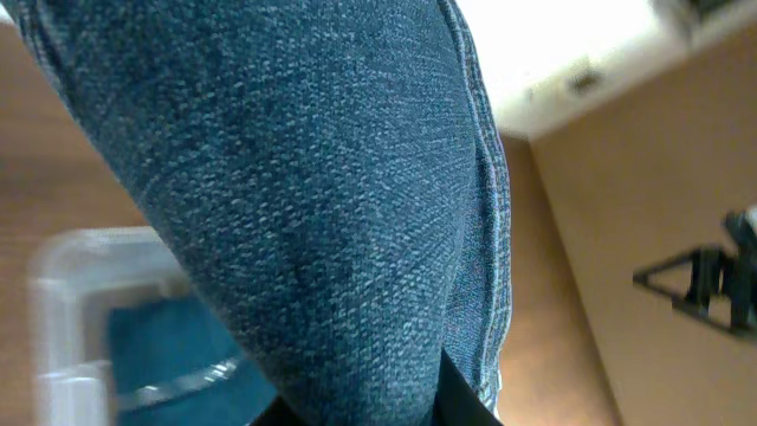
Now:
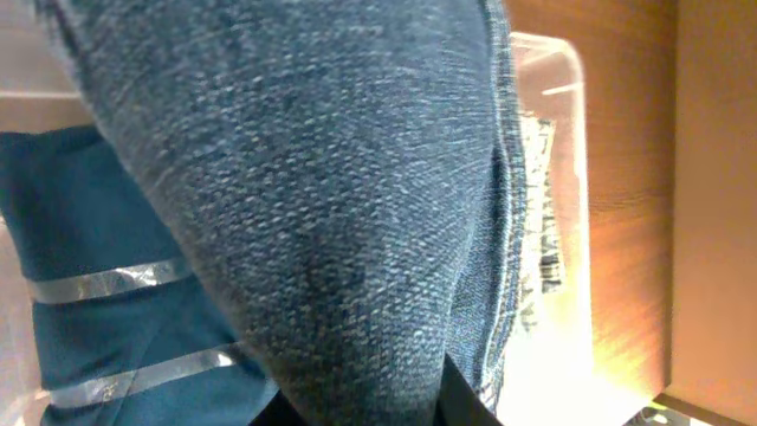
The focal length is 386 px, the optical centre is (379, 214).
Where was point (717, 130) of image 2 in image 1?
[591, 239]
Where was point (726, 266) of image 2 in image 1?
[636, 344]
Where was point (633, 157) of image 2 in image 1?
[534, 269]
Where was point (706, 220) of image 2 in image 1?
[609, 309]
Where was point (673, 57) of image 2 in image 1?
[545, 193]
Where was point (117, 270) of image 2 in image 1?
[176, 382]
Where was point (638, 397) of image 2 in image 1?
out of view
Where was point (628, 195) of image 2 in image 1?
[539, 298]
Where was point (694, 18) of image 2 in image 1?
[550, 167]
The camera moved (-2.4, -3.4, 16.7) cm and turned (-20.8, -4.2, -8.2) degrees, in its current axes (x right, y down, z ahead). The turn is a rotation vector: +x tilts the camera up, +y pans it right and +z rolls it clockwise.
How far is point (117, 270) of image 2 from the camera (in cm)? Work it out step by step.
Match in image 1: (176, 382)
Lens distortion: small
Without the rotation = (176, 382) rotated by (20.8, 4.2, 8.2) degrees = (213, 205)
Parallax in x = 213 − 117 = 96 px
Pixels from centre = 213 − 379 = -166 px
Depth = (focal length × move right − pixels from centre × move ahead) / parallax = (386 × (-2.4) − (-166) × 16.7) / 96 = (-926.4 − (-2772.2)) / 96 = 1845.8 / 96 = 19.2 cm
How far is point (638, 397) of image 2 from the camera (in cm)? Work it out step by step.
Match in image 1: out of view, so can't triangulate
Depth ≈ 67.8 cm
